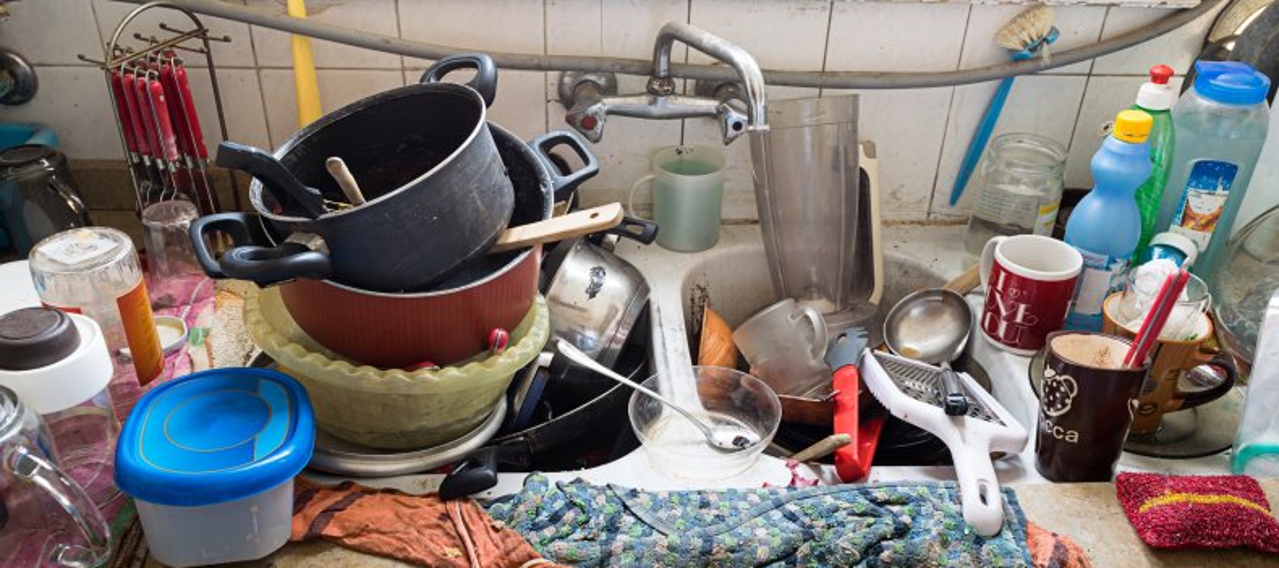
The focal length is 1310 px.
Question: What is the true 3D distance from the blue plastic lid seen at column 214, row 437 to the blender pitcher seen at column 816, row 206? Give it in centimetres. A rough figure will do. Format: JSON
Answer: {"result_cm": 70}

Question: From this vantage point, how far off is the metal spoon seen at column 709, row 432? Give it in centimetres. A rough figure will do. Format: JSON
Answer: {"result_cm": 120}

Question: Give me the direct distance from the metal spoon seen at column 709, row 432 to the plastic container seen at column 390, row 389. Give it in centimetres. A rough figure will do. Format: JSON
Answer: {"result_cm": 32}

